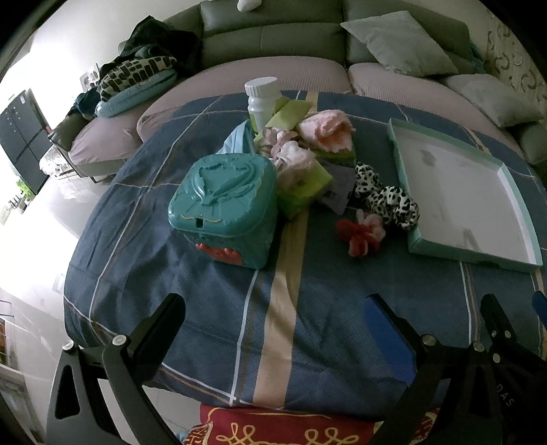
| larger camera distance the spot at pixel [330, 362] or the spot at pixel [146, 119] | The spot at pixel [146, 119]. |
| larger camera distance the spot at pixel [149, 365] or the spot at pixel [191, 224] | The spot at pixel [191, 224]. |
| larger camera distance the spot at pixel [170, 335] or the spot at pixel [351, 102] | The spot at pixel [351, 102]. |
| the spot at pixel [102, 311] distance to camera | 0.182 m. |
